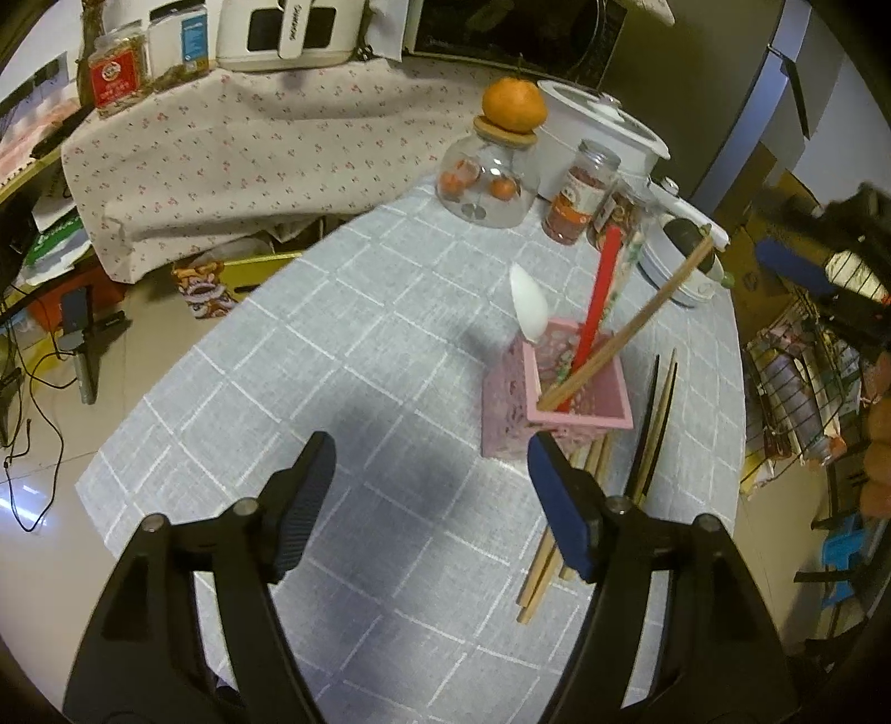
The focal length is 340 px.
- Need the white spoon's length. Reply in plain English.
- 0.044 m end to end.
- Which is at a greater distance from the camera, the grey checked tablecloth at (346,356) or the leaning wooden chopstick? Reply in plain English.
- The farther one is the grey checked tablecloth.
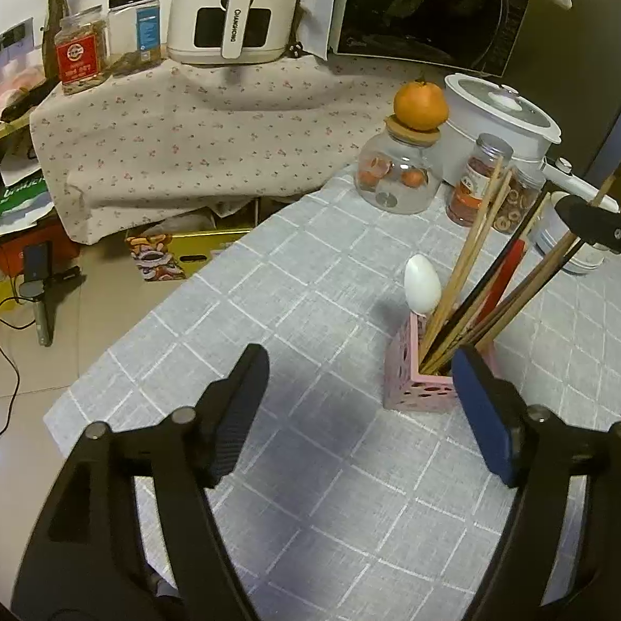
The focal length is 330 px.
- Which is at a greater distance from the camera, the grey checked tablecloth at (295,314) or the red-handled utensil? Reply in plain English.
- The farther one is the grey checked tablecloth.
